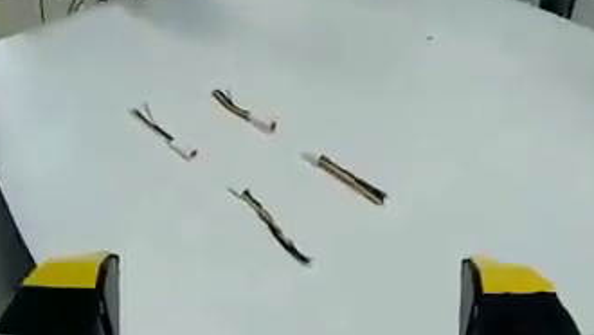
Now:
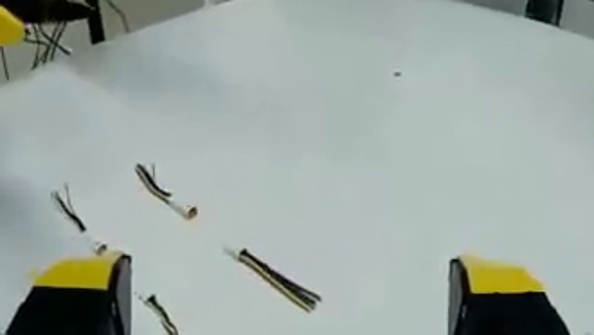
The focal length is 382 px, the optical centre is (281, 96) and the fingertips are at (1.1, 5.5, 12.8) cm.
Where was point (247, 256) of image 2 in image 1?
[325, 160]
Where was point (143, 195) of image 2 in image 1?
[222, 112]
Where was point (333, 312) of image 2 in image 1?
[399, 208]
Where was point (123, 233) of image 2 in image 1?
[207, 141]
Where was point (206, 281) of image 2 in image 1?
[290, 178]
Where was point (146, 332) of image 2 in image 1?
[240, 221]
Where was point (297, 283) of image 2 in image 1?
[368, 183]
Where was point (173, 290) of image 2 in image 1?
[265, 184]
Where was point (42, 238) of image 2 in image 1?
[126, 147]
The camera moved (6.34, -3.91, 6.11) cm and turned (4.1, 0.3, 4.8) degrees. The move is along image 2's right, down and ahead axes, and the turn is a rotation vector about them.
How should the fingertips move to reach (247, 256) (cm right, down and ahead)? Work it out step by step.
Match in image 1: (325, 160)
Lens distortion: small
Without the rotation = (325, 160) rotated by (-4.1, -0.3, -4.8) degrees = (330, 185)
Parallax in x = 330 - 247 = 83 px
Pixels from centre = 330 - 281 = 49 px
Depth = (focal length × move right - pixels from centre × move ahead) / parallax = (382 × 6.34 - 49 × 6.11) / 83 = (2421.88 - 299.39) / 83 = 2122.49 / 83 = 25.6 cm
Right of the camera ≈ -2.4 cm
Down from the camera ≈ 11.4 cm
From the fingertips = (right, down, depth) - fingertips = (-2.4, 11.4, 25.6) - (1.1, 5.5, 12.8) = (-3.5, 5.9, 12.8) cm
Between the fingers? no
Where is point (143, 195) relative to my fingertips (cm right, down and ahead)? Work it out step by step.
Match in image 1: (222, 112)
Lens distortion: too large to triangulate
Estimated depth ≈ 31.2 cm
Right of the camera ≈ -12.2 cm
Down from the camera ≈ 8.7 cm
From the fingertips = (right, down, depth) - fingertips = (-12.2, 8.7, 31.2) - (1.1, 5.5, 12.8) = (-13.3, 3.2, 18.4) cm
Between the fingers? no
